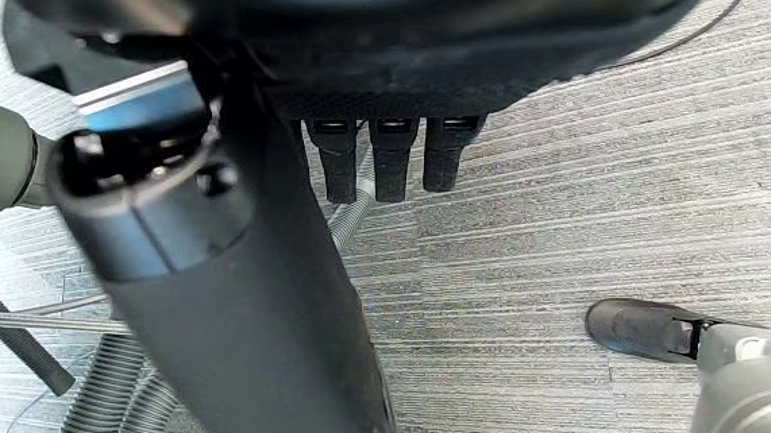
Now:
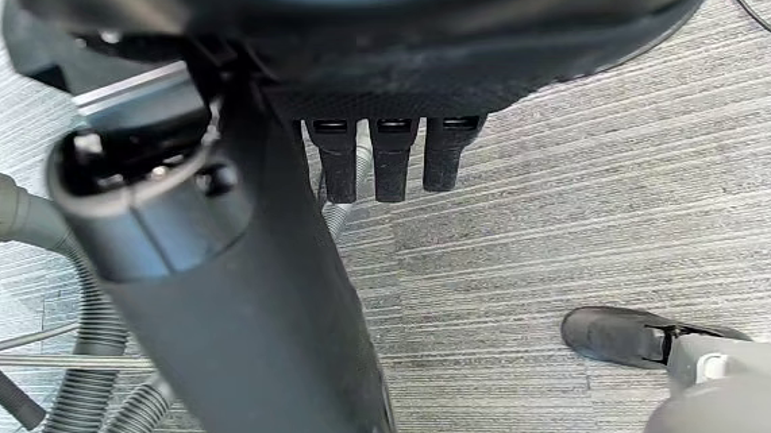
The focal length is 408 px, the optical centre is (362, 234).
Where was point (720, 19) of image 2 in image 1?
[762, 11]
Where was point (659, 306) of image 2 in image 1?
[687, 301]
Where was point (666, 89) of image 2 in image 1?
[704, 81]
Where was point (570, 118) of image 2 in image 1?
[603, 107]
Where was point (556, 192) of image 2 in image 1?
[586, 182]
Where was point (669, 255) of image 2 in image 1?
[699, 249]
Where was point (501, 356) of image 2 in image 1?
[522, 345]
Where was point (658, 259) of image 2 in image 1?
[688, 253]
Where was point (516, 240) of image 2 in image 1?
[542, 230]
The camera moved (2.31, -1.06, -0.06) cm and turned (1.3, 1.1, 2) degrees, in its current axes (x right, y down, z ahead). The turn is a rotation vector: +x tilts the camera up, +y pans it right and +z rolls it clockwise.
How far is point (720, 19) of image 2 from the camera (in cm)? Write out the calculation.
Match in image 1: (762, 11)
Lens distortion: too large to triangulate
Depth ≈ 51.5 cm
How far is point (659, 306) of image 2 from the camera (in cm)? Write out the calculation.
Match in image 1: (687, 301)
Lens distortion: small
Corrected for the turn = (687, 301) rotated by (-1.3, -1.1, -2) degrees = (678, 298)
Shift in x = 678 − 659 = 19 px
Pixels from centre = 678 − 362 = 316 px
Depth = (focal length × move right − pixels from centre × move ahead) / shift = (408 × 2.31 − 316 × (-0.06)) / 19 = (942.48 − (-18.96)) / 19 = 961.44 / 19 = 50.6 cm
